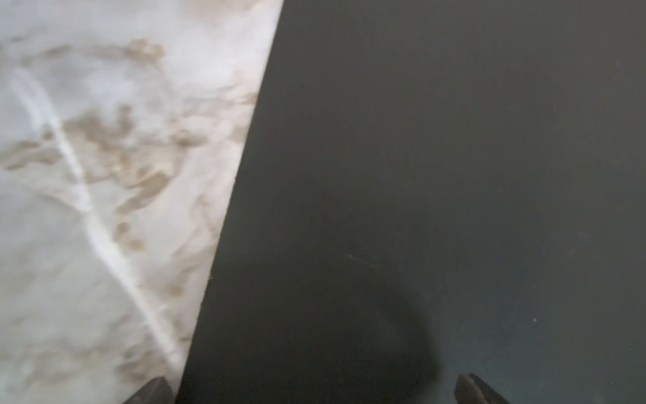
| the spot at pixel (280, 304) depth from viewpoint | 10 cm. |
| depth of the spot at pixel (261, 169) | 11 cm. |
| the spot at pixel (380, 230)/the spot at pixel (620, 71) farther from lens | The spot at pixel (620, 71). |
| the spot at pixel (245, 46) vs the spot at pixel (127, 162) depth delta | 2 cm. |
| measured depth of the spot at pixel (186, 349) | 9 cm. |
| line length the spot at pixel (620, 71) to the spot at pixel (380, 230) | 16 cm. |
